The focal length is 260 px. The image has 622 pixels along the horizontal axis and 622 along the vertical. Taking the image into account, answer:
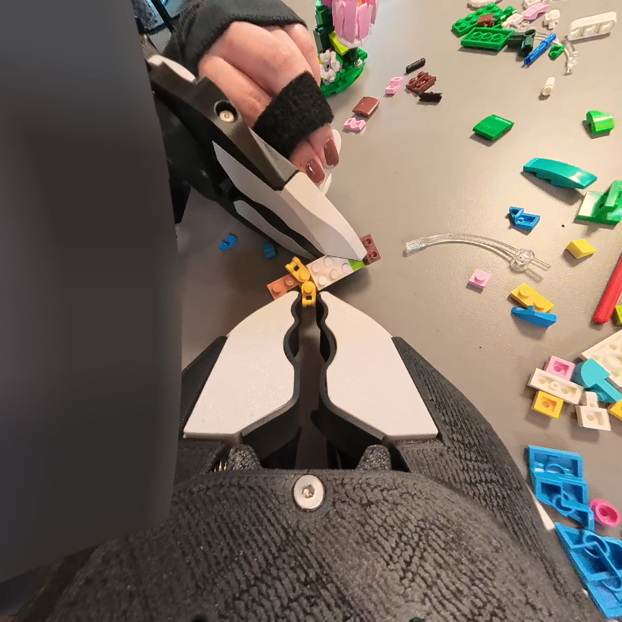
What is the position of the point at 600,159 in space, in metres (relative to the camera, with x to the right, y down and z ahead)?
(0.158, -0.083, 0.143)

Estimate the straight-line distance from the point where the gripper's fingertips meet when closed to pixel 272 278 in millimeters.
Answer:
54

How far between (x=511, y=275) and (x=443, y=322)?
4.2 cm

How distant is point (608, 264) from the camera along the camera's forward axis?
0.12m

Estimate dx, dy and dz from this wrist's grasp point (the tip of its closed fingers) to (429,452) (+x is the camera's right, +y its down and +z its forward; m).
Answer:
(0.027, 0.042, -0.084)

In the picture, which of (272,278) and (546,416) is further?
(272,278)

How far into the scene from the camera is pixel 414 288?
15.0 cm

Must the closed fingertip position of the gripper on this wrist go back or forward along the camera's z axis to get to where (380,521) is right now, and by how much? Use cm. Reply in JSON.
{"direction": "back", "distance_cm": 9.8}

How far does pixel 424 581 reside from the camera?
0.04m

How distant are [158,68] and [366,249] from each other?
0.13 m

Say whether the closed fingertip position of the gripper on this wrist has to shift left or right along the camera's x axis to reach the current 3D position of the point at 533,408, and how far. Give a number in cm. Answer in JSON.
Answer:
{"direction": "right", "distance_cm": 9.4}

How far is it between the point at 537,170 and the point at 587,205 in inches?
1.24

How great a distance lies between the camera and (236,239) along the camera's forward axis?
21.2 centimetres

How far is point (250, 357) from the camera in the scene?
0.276ft

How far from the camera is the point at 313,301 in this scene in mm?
141

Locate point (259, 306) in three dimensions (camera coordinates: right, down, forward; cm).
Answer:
(-3.6, -0.3, 18.1)

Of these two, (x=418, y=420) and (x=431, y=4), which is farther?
(x=431, y=4)

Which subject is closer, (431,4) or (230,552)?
(230,552)

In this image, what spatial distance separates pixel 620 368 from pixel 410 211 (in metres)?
0.12

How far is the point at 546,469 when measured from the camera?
10.3 cm

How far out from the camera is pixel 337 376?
7.8 cm

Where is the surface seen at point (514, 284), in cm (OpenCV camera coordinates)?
(10.4, -1.3, 13.4)

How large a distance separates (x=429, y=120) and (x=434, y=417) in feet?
0.72

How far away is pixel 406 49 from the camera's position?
0.23 m

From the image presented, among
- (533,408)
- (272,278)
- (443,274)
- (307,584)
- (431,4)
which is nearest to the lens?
(307,584)

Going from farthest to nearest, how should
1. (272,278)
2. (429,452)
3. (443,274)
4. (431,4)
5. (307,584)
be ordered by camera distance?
(431,4) > (272,278) > (443,274) > (429,452) > (307,584)

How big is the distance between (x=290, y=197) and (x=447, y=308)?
100 mm
